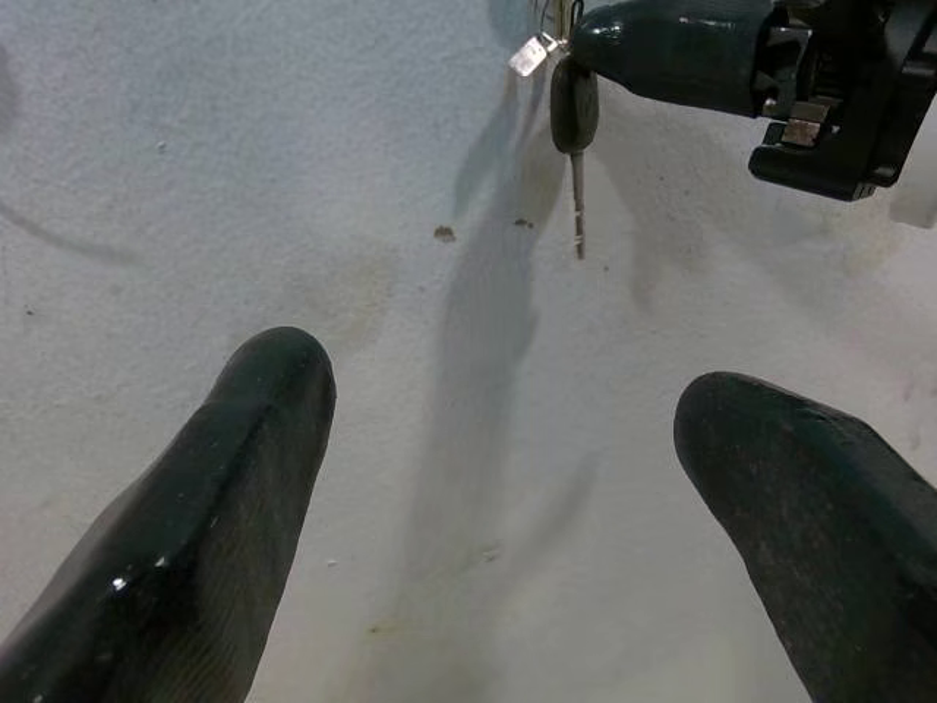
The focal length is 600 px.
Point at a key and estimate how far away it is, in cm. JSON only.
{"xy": [574, 88], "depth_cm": 22.2}
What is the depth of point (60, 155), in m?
0.20
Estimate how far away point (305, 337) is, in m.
0.10
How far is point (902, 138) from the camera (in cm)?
15.6
